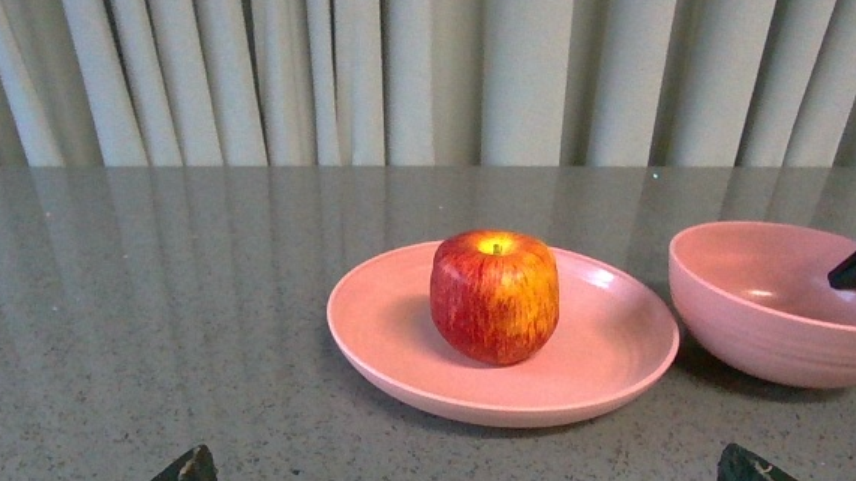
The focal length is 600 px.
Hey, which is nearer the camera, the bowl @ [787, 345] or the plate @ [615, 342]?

The bowl

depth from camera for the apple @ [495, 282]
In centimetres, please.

Roughly 29.8 cm

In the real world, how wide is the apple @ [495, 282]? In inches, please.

Roughly 2.6 in

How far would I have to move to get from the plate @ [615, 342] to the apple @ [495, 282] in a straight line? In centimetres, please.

Roughly 10.0 cm

